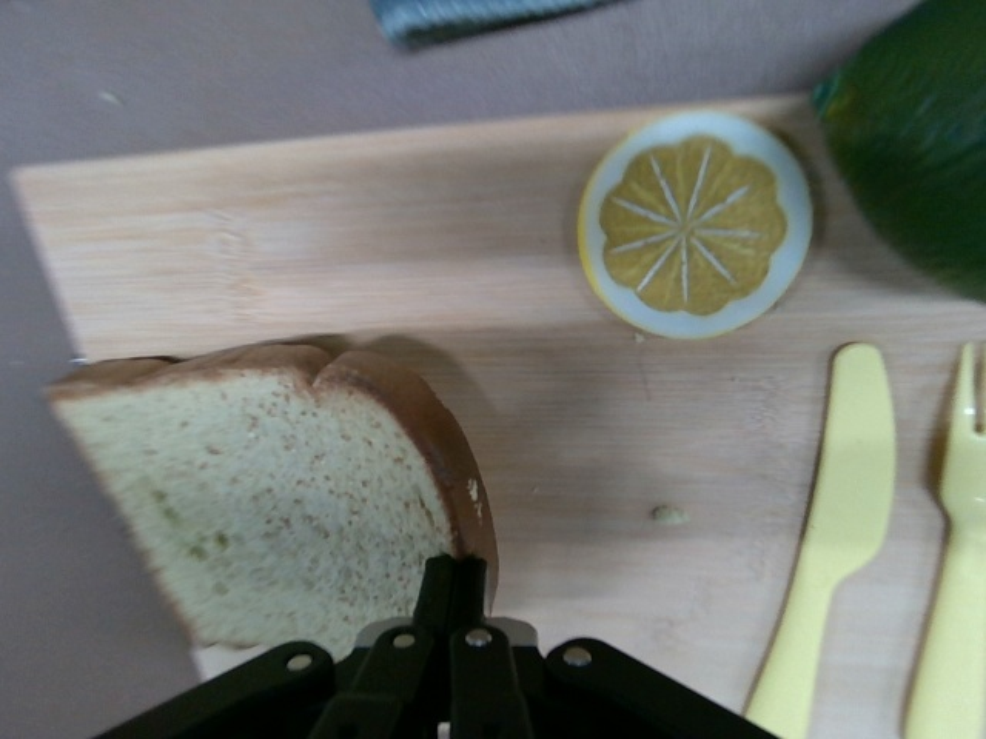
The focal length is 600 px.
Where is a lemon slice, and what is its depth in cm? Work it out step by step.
Location: (697, 208)
Edges: (578, 224), (811, 224)
Size in pixels = 811 - 578 = 233 px
True size ≈ 5.8 cm
Depth = focal length × true size / size in pixels = 600 × 5.8 / 233 = 14.9 cm
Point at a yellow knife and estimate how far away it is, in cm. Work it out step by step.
Location: (857, 458)
Edges: (802, 536), (874, 553)
Size in pixels = √((874 - 802)² + (553 - 536)²) = 74 px
True size ≈ 2.2 cm
Depth = focal length × true size / size in pixels = 600 × 2.2 / 74 = 17.8 cm
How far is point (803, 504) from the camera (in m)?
0.18
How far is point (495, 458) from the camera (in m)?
0.20
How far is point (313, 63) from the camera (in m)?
0.17
